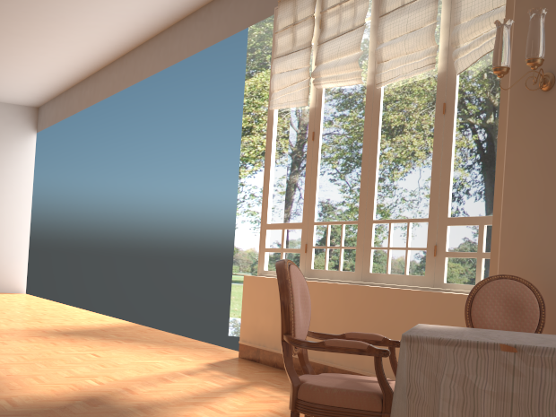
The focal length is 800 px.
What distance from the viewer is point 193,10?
391 inches

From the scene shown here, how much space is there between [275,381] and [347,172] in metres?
1.82

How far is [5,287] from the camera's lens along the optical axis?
16.4 meters

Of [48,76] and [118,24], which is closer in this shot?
[118,24]

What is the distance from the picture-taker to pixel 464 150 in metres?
5.52

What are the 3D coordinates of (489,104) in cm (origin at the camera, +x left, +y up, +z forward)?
(-138, 68, 537)

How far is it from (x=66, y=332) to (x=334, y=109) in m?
4.17

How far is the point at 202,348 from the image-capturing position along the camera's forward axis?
8.24m

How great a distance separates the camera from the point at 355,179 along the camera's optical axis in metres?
6.56

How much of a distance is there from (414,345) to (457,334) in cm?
31

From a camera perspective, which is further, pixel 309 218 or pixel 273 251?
pixel 273 251

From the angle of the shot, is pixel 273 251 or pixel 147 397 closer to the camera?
pixel 147 397

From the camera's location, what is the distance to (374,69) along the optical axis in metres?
6.48

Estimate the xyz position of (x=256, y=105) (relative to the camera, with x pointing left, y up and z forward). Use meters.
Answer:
(0.38, 1.81, 14.14)

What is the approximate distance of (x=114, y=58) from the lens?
1247cm

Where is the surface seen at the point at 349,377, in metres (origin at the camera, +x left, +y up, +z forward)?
(-0.31, -0.74, 3.45)

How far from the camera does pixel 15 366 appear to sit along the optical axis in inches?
235

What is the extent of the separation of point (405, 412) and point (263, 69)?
1176cm

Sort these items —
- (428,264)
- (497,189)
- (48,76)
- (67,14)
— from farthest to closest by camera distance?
(48,76)
(67,14)
(428,264)
(497,189)

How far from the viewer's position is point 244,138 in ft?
46.4

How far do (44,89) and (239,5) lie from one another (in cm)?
730

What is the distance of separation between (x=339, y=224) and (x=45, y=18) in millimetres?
5905

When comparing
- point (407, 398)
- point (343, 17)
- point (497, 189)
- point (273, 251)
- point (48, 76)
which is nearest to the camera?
point (407, 398)
